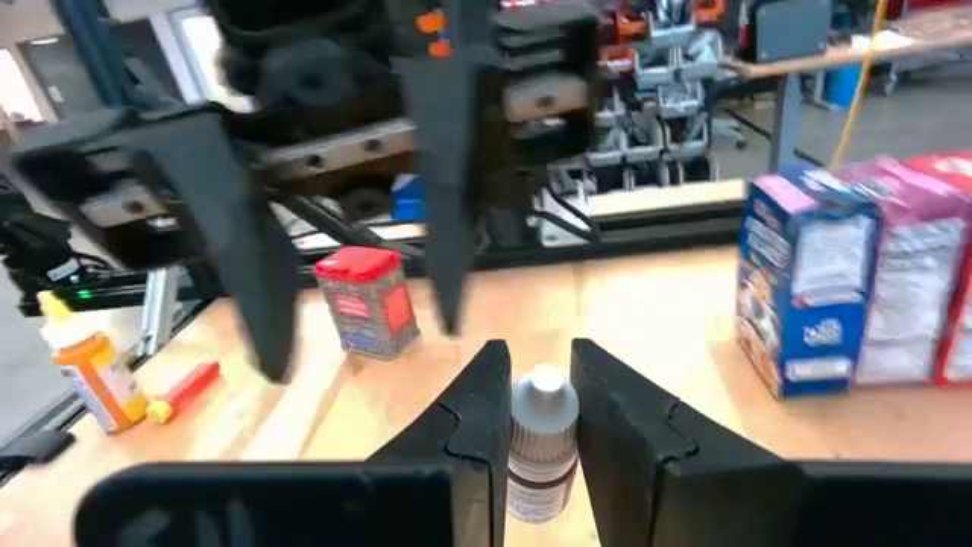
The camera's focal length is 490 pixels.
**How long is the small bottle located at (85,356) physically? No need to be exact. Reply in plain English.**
The estimated length of the small bottle located at (85,356) is 12 centimeters.

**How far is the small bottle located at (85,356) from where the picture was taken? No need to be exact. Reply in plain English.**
Seen from the camera, the small bottle located at (85,356) lies at a depth of 36 centimeters.

